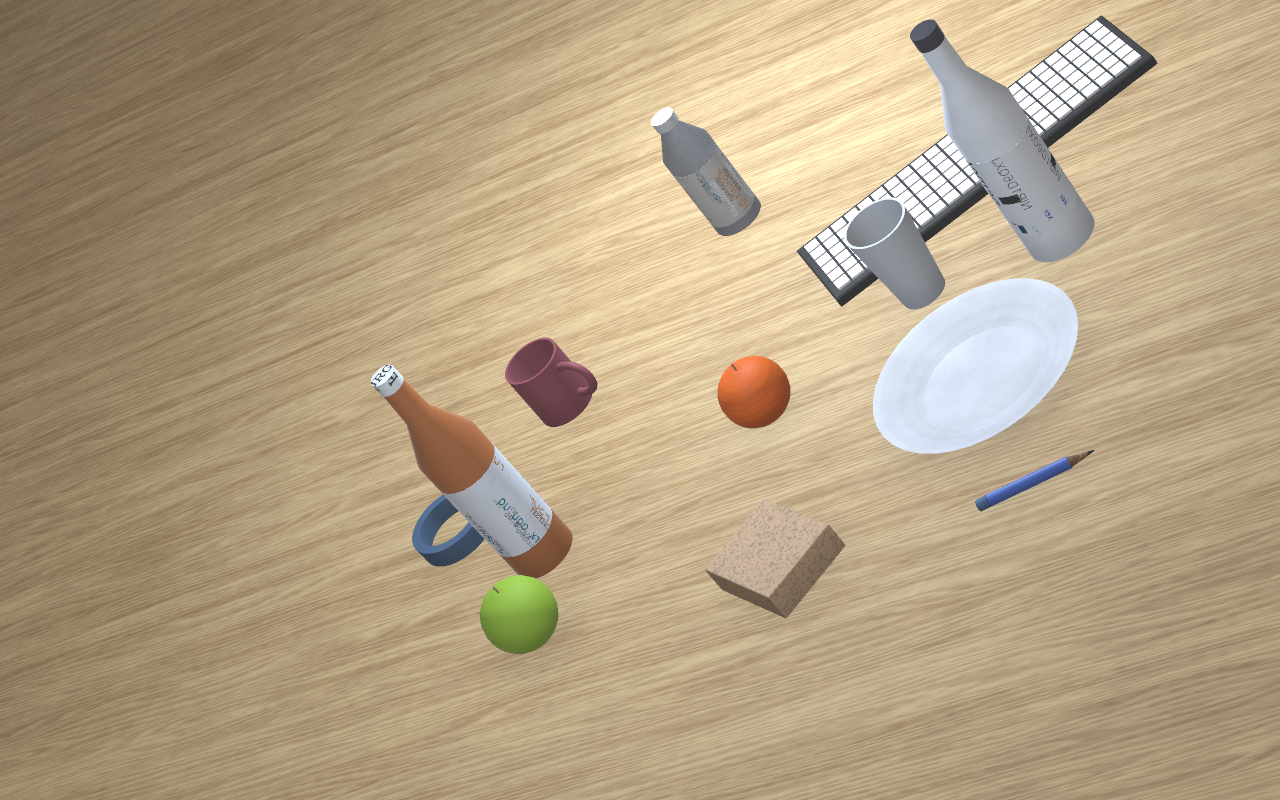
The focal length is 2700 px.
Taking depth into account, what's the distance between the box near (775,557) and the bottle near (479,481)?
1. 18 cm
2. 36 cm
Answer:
2
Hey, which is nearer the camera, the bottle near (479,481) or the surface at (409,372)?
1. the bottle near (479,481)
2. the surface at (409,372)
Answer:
1
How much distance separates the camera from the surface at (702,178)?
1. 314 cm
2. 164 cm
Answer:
1
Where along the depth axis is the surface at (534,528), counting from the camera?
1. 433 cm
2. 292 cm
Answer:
2
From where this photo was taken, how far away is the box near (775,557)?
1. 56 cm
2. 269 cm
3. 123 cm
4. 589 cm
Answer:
2
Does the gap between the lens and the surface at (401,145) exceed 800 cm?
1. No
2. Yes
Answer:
1
